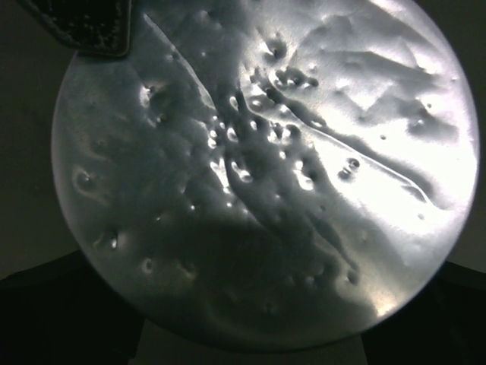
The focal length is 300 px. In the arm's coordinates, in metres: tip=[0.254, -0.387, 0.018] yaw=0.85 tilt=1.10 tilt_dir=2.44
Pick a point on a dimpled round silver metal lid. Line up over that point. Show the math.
Dimpled round silver metal lid: pixel (266, 171)
Going straight down, the gripper lands at: (248, 221)
Gap right in the picture ≈ 0.008 m
Gap up in the picture ≈ 0.000 m
Picture right, in the arm's axes = (cos(yaw), sin(yaw)) = (cos(0.85), sin(0.85)) = (0.660, 0.751)
Picture up, in the arm's axes = (-sin(yaw), cos(yaw)) = (-0.751, 0.660)
Move = gap right × picture right + gap up × picture up = 0.008 × (0.660, 0.751) + 0.000 × (-0.751, 0.660) = (0.005, 0.006) m
Goal = tip + move = (0.254, -0.387) + (0.005, 0.006) = (0.259, -0.381) m
Length of the move = √(0.005² + 0.006²) = 0.008 m
Already lined up (within 0.02 m)? 0.008 < 0.02, so yes
